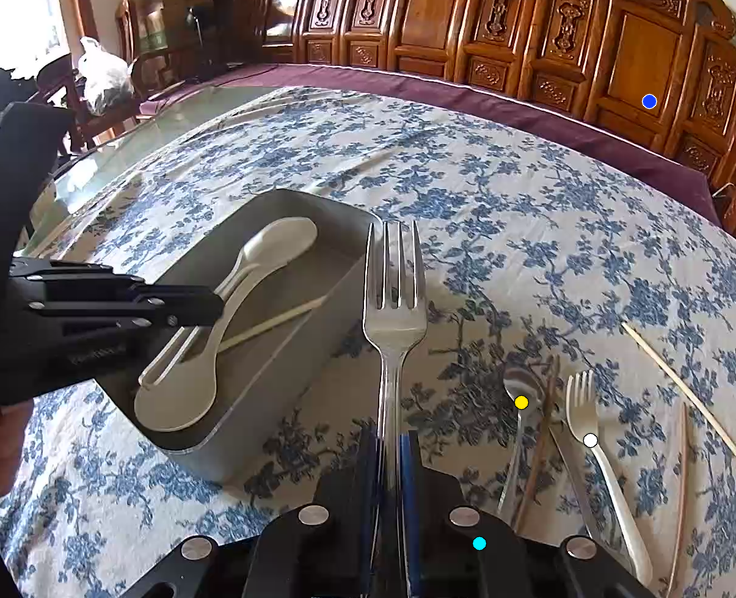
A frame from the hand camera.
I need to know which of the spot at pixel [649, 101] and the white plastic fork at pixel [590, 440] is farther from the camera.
That would be the spot at pixel [649, 101].
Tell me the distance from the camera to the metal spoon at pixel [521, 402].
Roughly 22.1 cm from the viewpoint.
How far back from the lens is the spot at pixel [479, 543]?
The depth is 6.2 cm.
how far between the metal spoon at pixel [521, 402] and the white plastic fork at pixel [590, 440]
5.4 cm or so.
